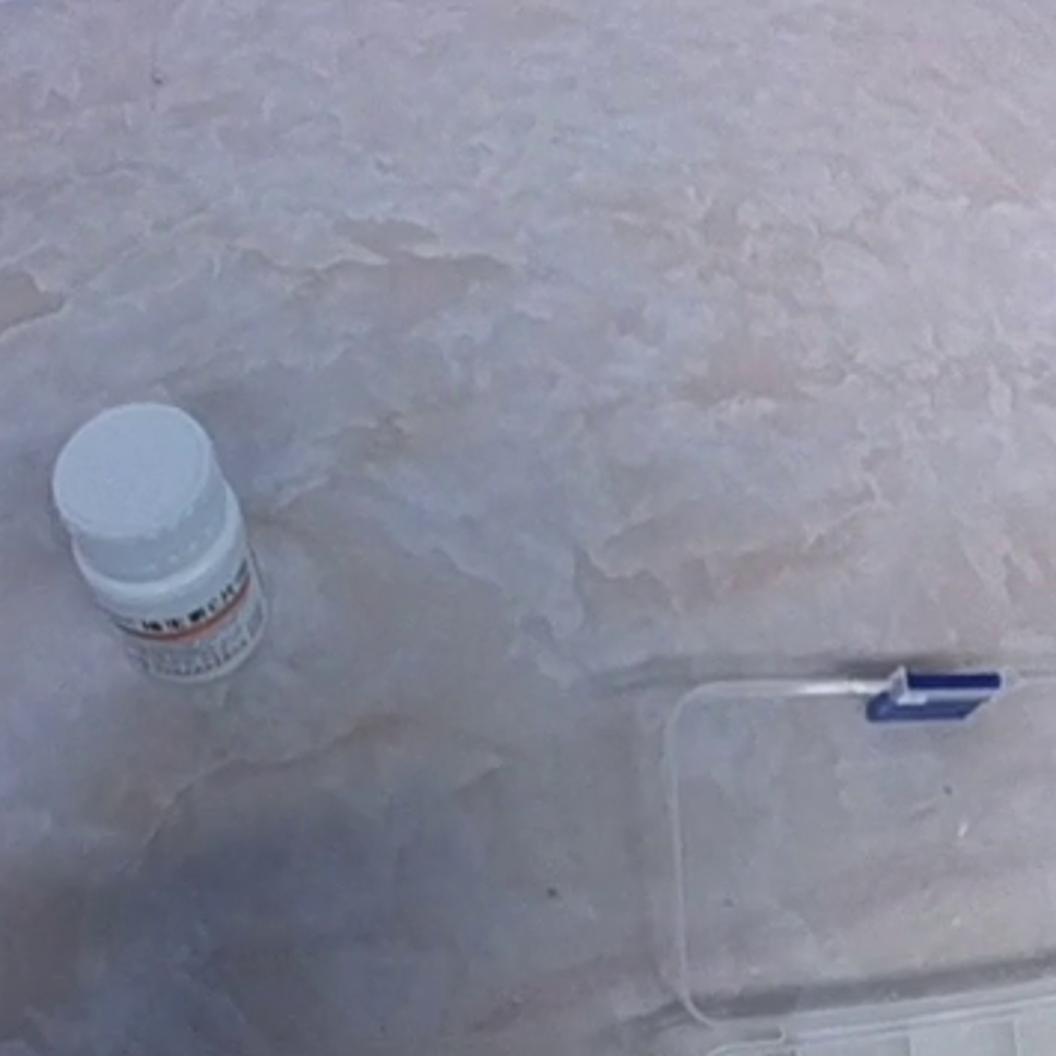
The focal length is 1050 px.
> 1.3 centimeters wide hole, the white pill bottle pass or not
nope
> The blue latch or the white pill bottle: which one is nearer the camera?
white pill bottle
